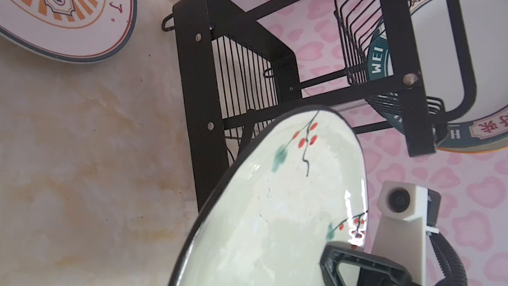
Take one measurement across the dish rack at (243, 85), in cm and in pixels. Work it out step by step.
Actual size: about 25.4 cm
Edges: (181, 80), (461, 14)
Size in the image = sqrt((461 - 181)^2 + (80 - 14)^2) = 288 px
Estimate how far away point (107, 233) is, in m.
0.27
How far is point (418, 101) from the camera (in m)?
0.22
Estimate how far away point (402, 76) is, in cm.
22.3
